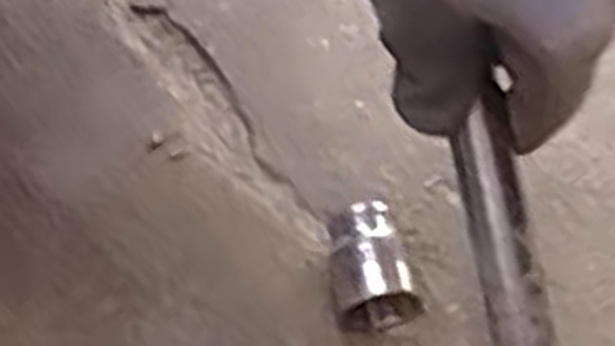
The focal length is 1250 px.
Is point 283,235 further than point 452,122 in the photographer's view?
Yes

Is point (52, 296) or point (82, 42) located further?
point (82, 42)

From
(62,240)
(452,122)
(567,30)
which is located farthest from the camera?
(62,240)

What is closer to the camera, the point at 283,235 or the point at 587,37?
the point at 587,37

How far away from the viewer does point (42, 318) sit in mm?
437

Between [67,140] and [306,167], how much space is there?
92mm

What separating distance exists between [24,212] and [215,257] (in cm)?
7.3

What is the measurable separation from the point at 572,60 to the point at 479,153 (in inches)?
2.42

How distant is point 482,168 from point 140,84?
14.8 centimetres

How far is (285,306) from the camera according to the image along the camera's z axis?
0.447m

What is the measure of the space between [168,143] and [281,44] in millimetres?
65

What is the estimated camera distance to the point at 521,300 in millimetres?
408

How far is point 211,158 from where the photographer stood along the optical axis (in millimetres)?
475

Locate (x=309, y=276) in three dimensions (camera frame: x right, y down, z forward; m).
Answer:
(0.001, 0.038, 0.454)

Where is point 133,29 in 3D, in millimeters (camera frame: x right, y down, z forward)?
(-71, -59, 504)

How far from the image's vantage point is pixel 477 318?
44.9cm

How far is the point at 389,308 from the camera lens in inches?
17.39

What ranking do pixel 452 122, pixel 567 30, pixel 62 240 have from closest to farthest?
1. pixel 567 30
2. pixel 452 122
3. pixel 62 240

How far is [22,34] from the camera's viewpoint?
0.496m

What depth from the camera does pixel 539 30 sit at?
351 millimetres

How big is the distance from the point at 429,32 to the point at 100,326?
159mm

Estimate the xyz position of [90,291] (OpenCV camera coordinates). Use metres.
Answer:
(-0.078, 0.043, 0.444)

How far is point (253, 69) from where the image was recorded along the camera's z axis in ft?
1.627
